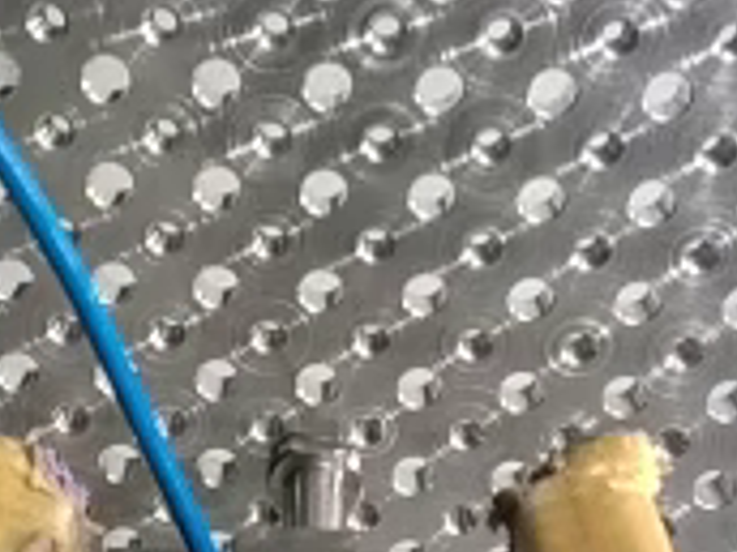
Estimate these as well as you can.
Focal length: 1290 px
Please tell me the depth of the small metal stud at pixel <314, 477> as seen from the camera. ~0.251 m
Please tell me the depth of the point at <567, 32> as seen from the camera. ~0.228 m
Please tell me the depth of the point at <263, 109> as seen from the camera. ~0.232 m
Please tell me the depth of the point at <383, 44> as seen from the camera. ~0.228 m
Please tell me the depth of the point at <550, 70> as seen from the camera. ~0.231 m
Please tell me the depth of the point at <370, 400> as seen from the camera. ~0.254 m
